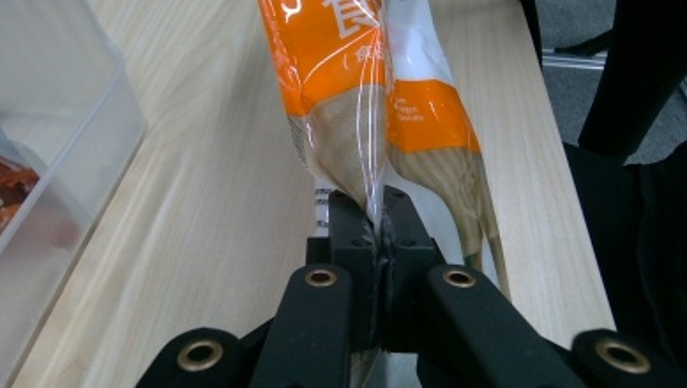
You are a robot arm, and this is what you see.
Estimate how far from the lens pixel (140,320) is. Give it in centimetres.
Depth: 17.4 centimetres.

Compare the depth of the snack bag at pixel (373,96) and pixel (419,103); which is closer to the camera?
The nearer one is the snack bag at pixel (373,96).

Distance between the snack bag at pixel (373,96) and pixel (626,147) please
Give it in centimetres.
Approximately 41.7 centimetres.

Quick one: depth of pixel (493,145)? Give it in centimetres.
Maybe 23.7 centimetres.

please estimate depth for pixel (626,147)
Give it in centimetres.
About 41.1 centimetres from the camera.

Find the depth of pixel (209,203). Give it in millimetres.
The depth is 211 millimetres.

